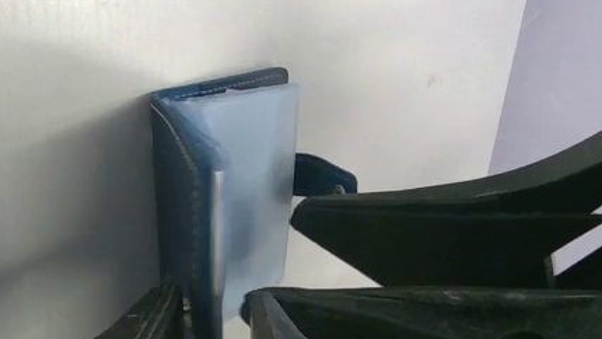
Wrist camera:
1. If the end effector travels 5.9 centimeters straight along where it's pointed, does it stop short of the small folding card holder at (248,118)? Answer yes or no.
yes
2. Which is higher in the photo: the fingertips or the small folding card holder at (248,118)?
the small folding card holder at (248,118)
